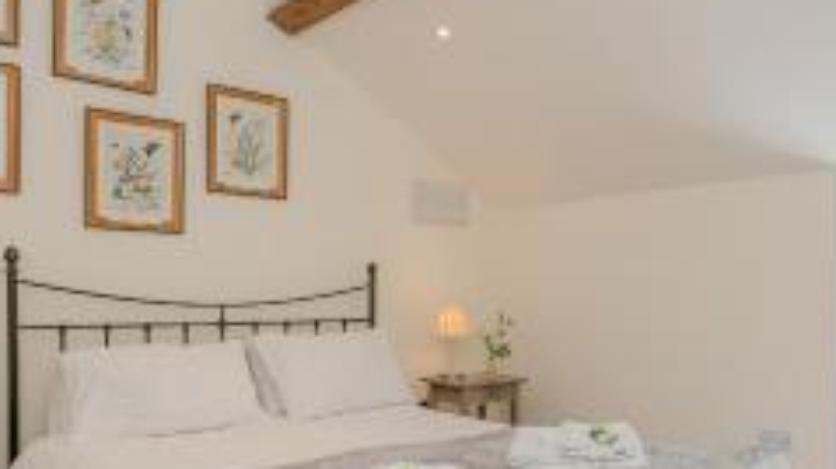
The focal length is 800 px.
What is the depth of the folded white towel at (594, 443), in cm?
242.4
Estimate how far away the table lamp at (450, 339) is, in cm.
441.4
